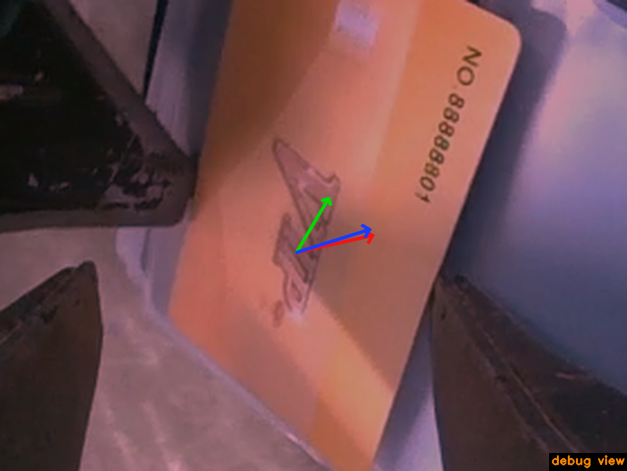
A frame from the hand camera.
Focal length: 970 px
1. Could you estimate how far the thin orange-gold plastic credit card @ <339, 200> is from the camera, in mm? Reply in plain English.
Roughly 158 mm from the viewpoint.
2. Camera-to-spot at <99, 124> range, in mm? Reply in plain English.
The depth is 161 mm.
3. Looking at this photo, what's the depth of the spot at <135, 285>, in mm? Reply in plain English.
Somewhere near 238 mm.
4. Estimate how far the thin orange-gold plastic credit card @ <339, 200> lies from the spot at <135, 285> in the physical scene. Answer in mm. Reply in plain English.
About 94 mm, straight-line.
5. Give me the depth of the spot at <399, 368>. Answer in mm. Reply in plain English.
It's about 158 mm away.
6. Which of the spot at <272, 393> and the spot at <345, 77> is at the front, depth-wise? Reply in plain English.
The nearer one is the spot at <345, 77>.
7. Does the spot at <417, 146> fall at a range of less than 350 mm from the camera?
yes
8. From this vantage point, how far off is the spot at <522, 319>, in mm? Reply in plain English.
It's roughly 144 mm from the lens.
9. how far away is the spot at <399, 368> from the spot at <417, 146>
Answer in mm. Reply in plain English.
36 mm
